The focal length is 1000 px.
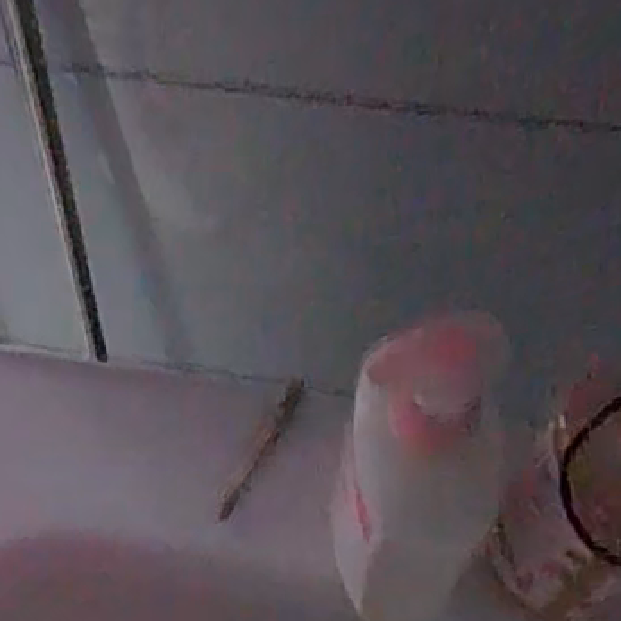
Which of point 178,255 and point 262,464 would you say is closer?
point 262,464

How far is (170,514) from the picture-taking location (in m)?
0.500

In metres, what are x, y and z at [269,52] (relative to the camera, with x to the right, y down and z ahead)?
(-0.029, -0.175, 0.698)

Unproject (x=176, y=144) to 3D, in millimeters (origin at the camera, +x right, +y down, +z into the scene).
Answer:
(-109, -134, 814)

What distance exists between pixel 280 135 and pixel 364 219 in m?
0.128

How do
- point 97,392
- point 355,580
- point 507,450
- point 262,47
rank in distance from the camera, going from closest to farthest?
point 507,450
point 355,580
point 97,392
point 262,47

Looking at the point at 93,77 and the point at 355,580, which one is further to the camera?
the point at 93,77

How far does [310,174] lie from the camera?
842mm

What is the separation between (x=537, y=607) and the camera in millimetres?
460

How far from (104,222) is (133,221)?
0.028 metres

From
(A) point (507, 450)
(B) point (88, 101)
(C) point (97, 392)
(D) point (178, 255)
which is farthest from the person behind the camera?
(D) point (178, 255)

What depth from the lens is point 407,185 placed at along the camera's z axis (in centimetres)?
85.3

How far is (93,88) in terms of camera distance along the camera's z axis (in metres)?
0.759

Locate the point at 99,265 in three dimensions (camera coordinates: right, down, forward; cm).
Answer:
(-20.6, -4.4, 96.6)

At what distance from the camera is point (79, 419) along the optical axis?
52.1 cm

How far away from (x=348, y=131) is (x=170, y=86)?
0.461 feet

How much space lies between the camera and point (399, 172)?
0.837m

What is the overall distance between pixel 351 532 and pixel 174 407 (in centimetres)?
12.0

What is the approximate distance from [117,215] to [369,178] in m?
0.234

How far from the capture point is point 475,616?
47.0 cm

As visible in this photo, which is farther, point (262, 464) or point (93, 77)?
point (93, 77)

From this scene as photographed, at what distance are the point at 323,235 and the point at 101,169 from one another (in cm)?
20.4

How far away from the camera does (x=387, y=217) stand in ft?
2.886
